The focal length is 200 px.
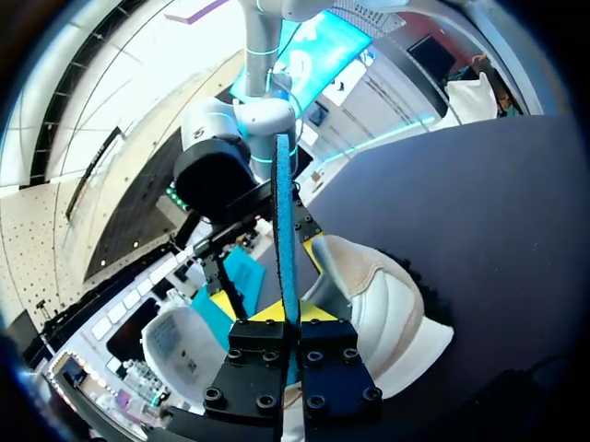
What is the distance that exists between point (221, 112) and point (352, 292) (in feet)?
1.02

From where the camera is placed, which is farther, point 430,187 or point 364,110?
point 364,110

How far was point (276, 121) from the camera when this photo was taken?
0.29 meters

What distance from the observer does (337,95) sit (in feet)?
11.71

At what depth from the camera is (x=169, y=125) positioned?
4.23 meters

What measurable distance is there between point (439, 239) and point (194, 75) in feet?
20.26

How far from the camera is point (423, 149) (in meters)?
0.34

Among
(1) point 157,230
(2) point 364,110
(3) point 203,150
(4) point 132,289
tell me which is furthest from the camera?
(1) point 157,230

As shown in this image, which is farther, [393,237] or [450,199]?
[393,237]

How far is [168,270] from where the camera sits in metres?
5.77

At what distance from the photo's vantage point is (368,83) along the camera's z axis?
8.836ft

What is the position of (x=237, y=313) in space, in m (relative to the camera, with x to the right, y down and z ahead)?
(-0.053, 0.083, 0.165)

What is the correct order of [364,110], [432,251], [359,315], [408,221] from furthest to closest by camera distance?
1. [364,110]
2. [408,221]
3. [432,251]
4. [359,315]

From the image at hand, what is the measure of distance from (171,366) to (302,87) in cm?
154.9

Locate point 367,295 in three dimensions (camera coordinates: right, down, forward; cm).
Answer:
(3.7, 3.5, 8.9)

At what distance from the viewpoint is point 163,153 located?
4863 mm

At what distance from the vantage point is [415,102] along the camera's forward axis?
2.09 meters

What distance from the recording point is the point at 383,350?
0.08 m

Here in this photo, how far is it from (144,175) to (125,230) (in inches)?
90.30

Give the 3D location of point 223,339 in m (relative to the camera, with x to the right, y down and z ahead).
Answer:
(-0.159, 0.259, 0.370)

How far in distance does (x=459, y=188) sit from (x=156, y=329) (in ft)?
1.13

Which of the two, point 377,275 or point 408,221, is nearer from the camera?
point 377,275

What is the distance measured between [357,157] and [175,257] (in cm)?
734.7
